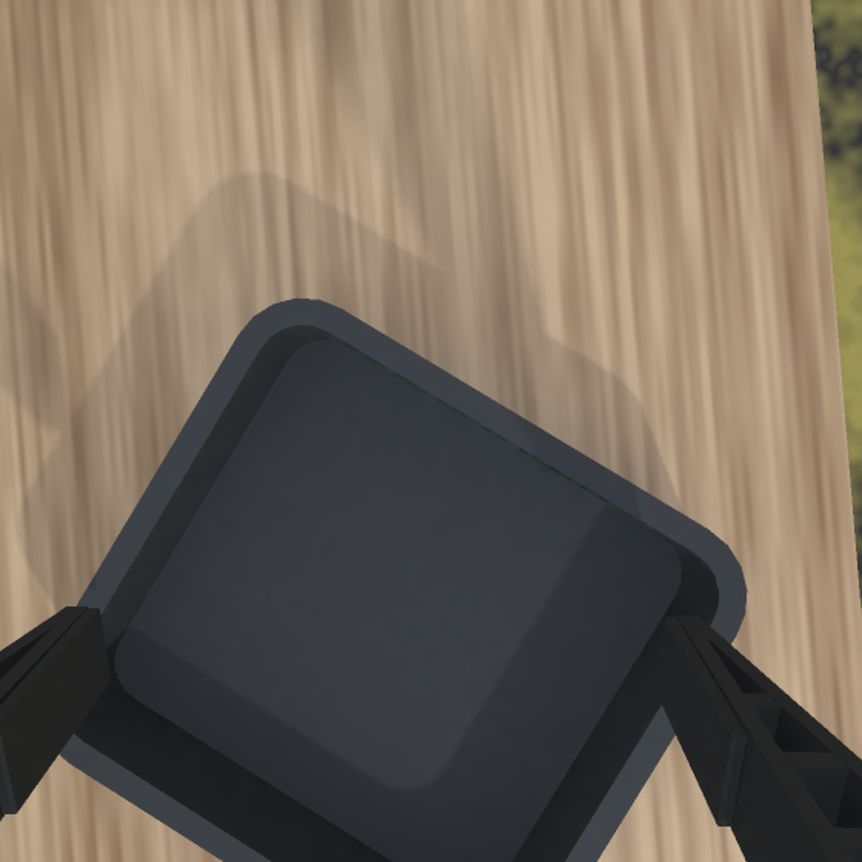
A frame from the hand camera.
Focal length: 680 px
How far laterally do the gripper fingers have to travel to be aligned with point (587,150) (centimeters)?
About 4.8 cm to the right.
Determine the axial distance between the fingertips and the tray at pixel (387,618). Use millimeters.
Still 34 mm.
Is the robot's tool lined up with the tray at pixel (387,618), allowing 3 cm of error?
Yes.
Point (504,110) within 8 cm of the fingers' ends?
No.
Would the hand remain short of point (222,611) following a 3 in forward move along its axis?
No.
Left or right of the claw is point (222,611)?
Left, no doubt.
